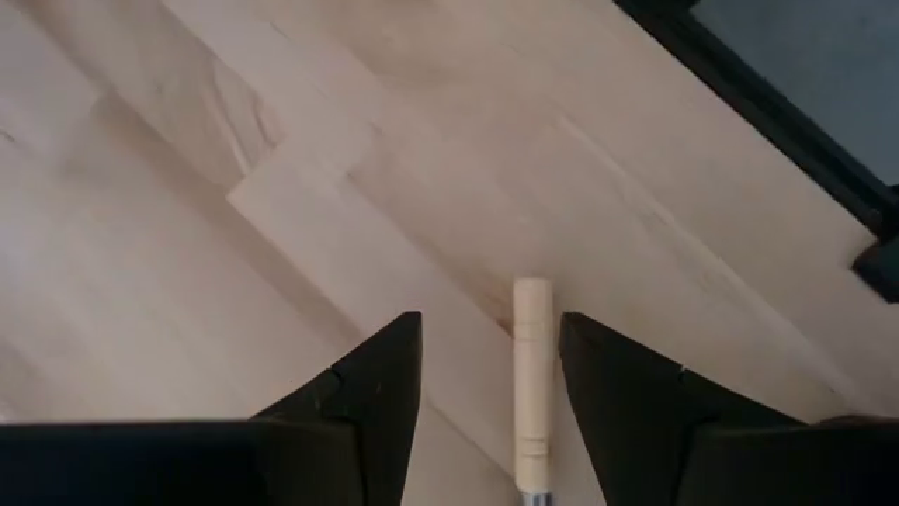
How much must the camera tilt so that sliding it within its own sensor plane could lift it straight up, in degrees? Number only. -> 86
